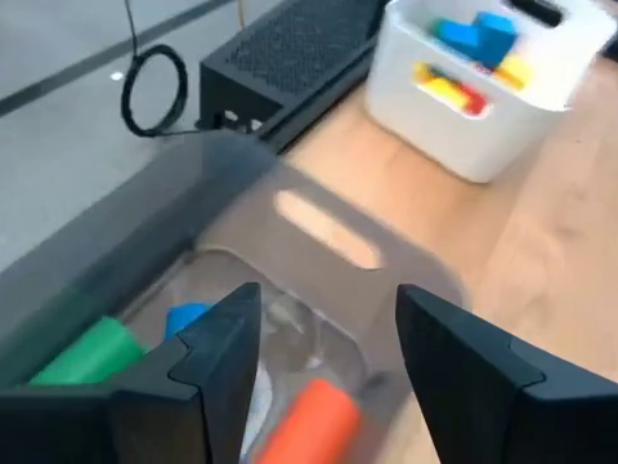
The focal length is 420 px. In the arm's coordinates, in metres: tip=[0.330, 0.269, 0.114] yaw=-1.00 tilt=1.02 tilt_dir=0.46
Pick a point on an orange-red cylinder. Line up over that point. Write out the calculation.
Orange-red cylinder: at (314, 413)
Going straight down, the gripper lands at: (268, 424)
Error right in the picture: about 0.016 m
Error up in the picture: about -0.003 m
Picture right, in the arm's axes = (cos(yaw), sin(yaw)) = (cos(-1.00), sin(-1.00)) = (0.540, -0.841)
Picture up, in the arm's axes = (-sin(yaw), cos(yaw)) = (0.841, 0.540)
Move = error right * picture right + error up * picture up = 0.016 * (0.540, -0.841) + (-0.003) * (0.841, 0.540) = (0.006, -0.015) m
Target = tip + move = (0.330, 0.269) + (0.006, -0.015) = (0.336, 0.254) m
Length of the move = sqrt(0.006^2 + (-0.015)^2) = 0.016 m
Lined up already (within 0.02 m)? 0.016 < 0.02, so yes
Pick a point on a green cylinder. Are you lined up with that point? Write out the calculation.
Green cylinder: at (86, 357)
Going straight down, the gripper lands at: (268, 424)
Error right in the picture: about -0.080 m
Error up in the picture: about 0.014 m
Picture right, in the arm's axes = (cos(yaw), sin(yaw)) = (cos(-1.00), sin(-1.00)) = (0.540, -0.841)
Picture up, in the arm's axes = (-sin(yaw), cos(yaw)) = (0.841, 0.540)
Move = error right * picture right + error up * picture up = -0.080 * (0.540, -0.841) + 0.014 * (0.841, 0.540) = (-0.031, 0.075) m
Target = tip + move = (0.330, 0.269) + (-0.031, 0.075) = (0.299, 0.344) m
Length of the move = sqrt((-0.031)^2 + 0.075^2) = 0.081 m
Lined up (within 0.02 m)? 0.081 >= 0.02, so no
